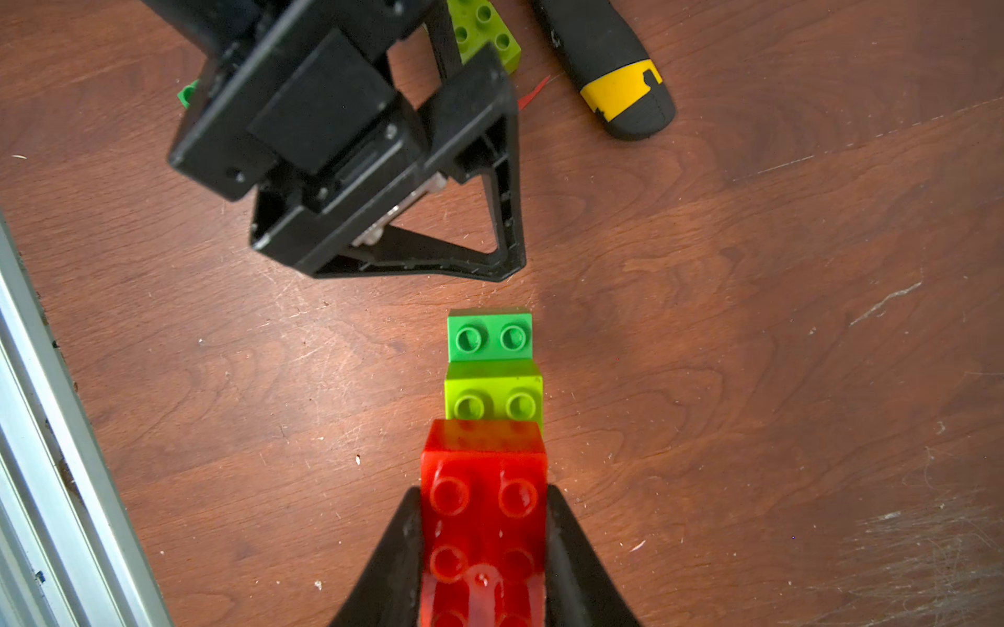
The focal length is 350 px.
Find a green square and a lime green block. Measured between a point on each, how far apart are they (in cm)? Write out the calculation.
Green square: at (489, 334), depth ≈ 11.2 cm
Lime green block: at (493, 390), depth ≈ 10.0 cm
Gap across the image ≈ 1.4 cm
Depth gap = 11.2 − 10.0 = 1.2 cm
Total distance = √(gap across the image² + depth gap²) = √(1.4² + 1.2²) = 1.8 cm
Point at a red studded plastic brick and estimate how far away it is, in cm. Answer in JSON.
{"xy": [482, 458], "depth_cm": 8.3}
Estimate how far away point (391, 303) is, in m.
0.222
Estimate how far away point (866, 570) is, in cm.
25.8
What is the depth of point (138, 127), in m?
0.207
